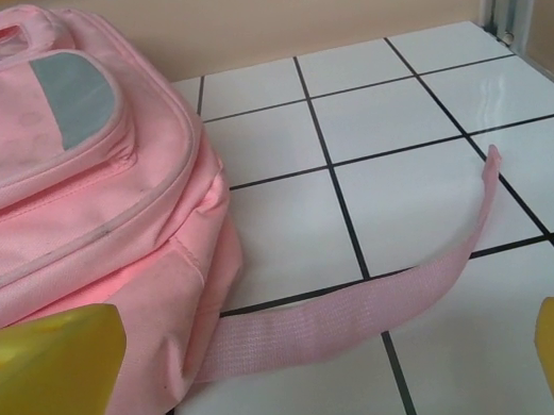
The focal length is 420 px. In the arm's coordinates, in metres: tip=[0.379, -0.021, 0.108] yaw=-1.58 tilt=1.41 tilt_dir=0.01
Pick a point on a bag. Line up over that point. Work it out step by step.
Bag: pixel (73, 176)
Where the gripper would land: below the picture
Gap right in the picture: about -0.113 m
Gap up in the picture: about 0.092 m
Picture right, in the arm's axes = (cos(yaw), sin(yaw)) = (cos(-1.58), sin(-1.58)) = (-0.009, -1.000)
Picture up, in the arm's axes = (-sin(yaw), cos(yaw)) = (1.000, -0.009)
Move = gap right * picture right + gap up * picture up = -0.113 * (-0.009, -1.000) + 0.092 * (1.000, -0.009) = (0.093, 0.112) m
Goal = tip + move = (0.379, -0.021) + (0.093, 0.112) = (0.472, 0.091) m
Length of the move = sqrt(0.093^2 + 0.112^2) = 0.146 m
Lined up before the move (within 0.02 m)? 0.146 >= 0.02, so no
